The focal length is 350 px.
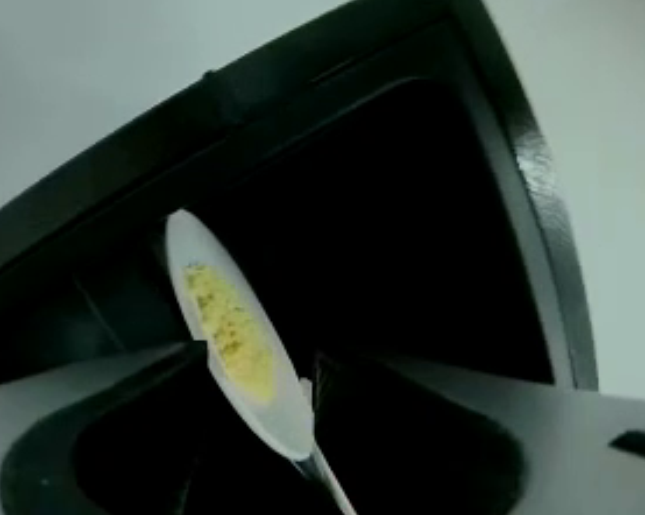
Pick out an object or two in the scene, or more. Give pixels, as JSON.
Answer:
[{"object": "fridge", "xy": [450, 189]}]

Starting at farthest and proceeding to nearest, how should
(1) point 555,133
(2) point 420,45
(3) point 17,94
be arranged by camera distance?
(1) point 555,133 > (3) point 17,94 > (2) point 420,45

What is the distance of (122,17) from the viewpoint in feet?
1.25

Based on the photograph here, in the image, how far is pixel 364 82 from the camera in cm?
11.3

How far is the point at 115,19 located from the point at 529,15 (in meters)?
1.18

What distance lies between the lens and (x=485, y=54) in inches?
4.81

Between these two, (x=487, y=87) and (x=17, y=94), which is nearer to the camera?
(x=487, y=87)

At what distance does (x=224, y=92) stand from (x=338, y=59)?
41 mm

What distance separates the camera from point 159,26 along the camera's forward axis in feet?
1.42

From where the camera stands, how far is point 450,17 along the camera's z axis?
0.372ft

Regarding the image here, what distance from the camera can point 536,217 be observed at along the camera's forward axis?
0.15 m

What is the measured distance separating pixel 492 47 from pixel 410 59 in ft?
0.13

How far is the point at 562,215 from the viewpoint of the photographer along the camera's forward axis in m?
0.15

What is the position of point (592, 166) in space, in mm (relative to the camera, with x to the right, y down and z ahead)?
(808, -225, 916)

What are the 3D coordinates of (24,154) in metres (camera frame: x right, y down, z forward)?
(-0.523, -0.157, 0.470)

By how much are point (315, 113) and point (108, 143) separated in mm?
72

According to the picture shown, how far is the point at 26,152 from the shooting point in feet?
1.54

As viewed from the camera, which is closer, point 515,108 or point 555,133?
point 515,108
